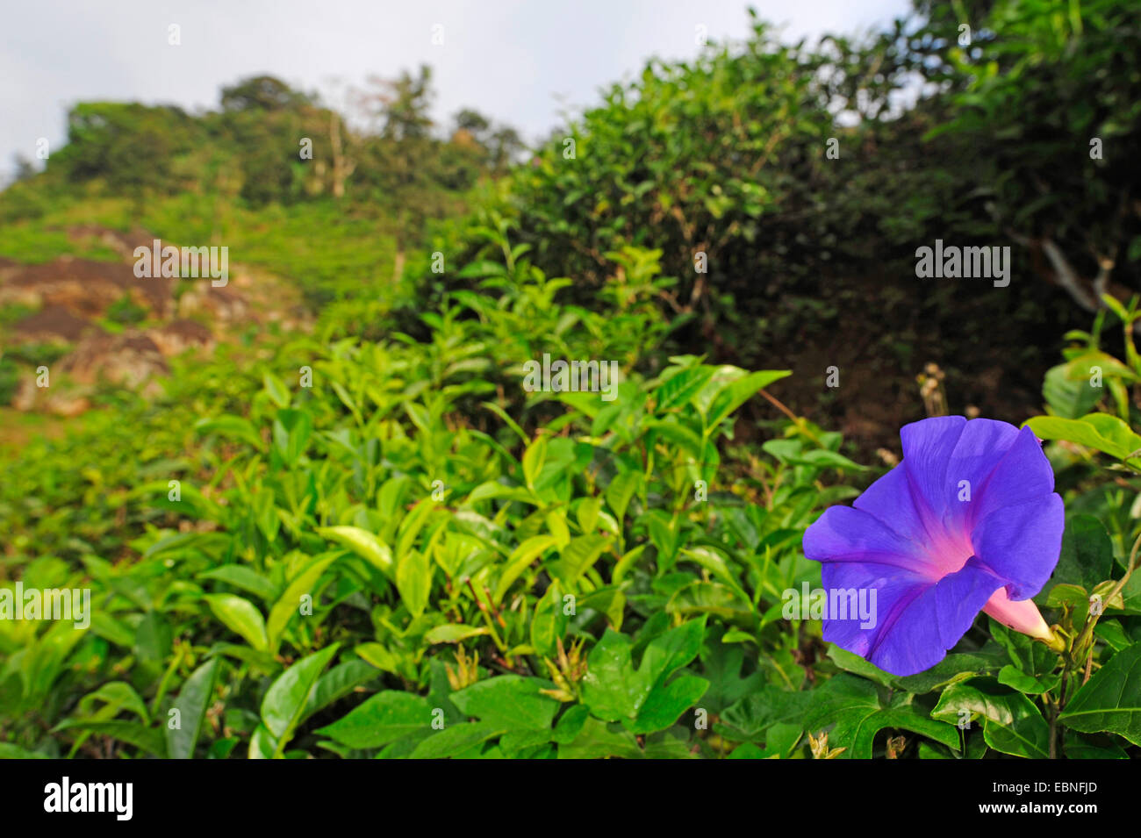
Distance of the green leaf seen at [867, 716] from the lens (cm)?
21.8 cm.
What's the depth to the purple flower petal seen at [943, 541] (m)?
0.219 m.
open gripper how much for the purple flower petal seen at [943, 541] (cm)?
8.0 cm.
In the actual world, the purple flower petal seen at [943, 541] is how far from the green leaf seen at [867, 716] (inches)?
2.2 in.
